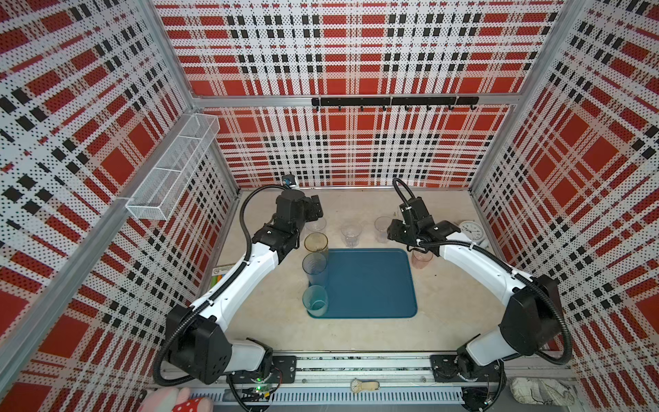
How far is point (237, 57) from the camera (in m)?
0.815
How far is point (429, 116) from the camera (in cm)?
99.3
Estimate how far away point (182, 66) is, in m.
0.835
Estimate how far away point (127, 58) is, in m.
0.665
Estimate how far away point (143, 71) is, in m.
0.718
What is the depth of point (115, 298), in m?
0.622
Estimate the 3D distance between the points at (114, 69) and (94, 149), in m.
0.218
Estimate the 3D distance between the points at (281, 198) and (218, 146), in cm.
66.6
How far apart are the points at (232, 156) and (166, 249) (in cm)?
49.2
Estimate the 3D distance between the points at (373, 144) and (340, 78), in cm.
31.8
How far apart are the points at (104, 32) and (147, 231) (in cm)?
49.8
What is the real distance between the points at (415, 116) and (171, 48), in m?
0.858
